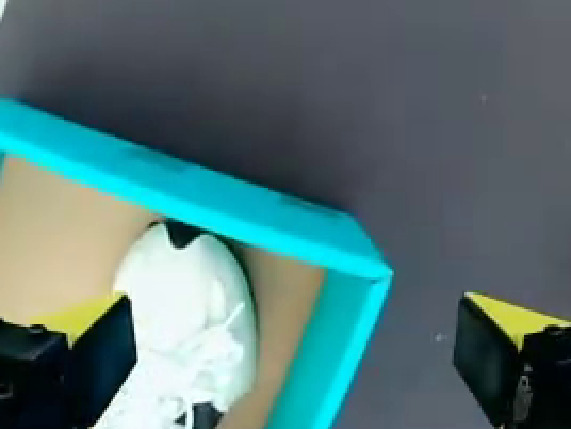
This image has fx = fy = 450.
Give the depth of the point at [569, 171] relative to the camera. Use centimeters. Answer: ~32.1 cm
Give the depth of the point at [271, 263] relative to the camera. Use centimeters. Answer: ~33.1 cm
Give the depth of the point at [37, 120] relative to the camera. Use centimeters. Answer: ~26.6 cm
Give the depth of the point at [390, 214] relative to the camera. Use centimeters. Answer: ~32.9 cm
